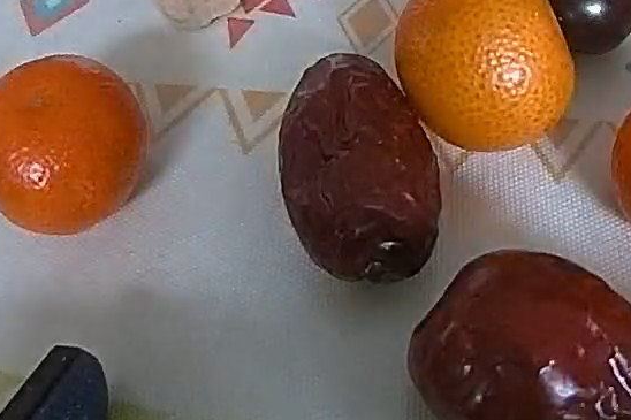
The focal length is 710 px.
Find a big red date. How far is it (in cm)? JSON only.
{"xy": [356, 163], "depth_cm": 11.1}
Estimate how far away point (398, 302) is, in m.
0.122
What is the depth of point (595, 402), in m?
0.087
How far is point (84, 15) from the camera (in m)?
0.166
